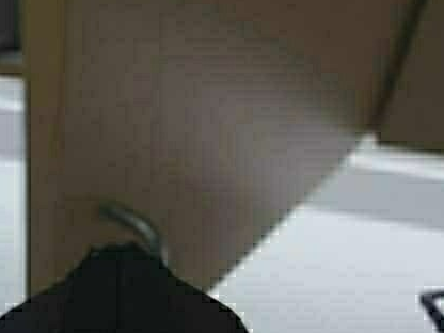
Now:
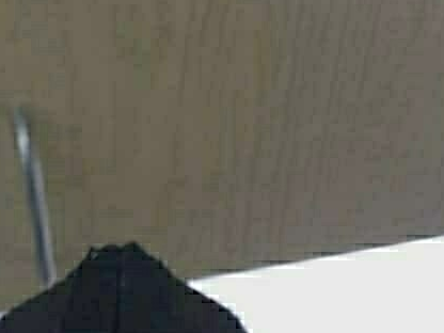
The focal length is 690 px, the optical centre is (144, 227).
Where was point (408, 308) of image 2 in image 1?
[247, 273]
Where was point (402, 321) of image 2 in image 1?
[242, 283]
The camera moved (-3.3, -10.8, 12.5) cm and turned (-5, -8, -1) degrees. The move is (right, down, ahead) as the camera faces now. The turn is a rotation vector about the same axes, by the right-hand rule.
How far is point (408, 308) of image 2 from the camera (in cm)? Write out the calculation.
Match in image 1: (247, 273)
Lens distortion: small
Without the rotation = (247, 273) rotated by (5, 8, 1) degrees = (348, 216)
Parallax in y = 216 - 308 = -92 px
Pixels from centre = 216 - 227 = -11 px
Depth = (focal length * move down - pixels from centre * move ahead) / parallax = (690 * (-10.8) - (-11) * 12.5) / (-92) = (-7452 - (-137.5)) / (-92) = -7314.5 / (-92) = 79.5 cm
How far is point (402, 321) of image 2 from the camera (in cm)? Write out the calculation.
Match in image 1: (242, 283)
Lens distortion: small
Without the rotation = (242, 283) rotated by (5, 8, 1) degrees = (342, 226)
Parallax in y = 226 - 321 = -95 px
Pixels from centre = 226 - 227 = -1 px
Depth = (focal length * move down - pixels from centre * move ahead) / parallax = (690 * (-10.8) - (-1) * 12.5) / (-95) = (-7452 - (-12.5)) / (-95) = -7439.5 / (-95) = 78.3 cm
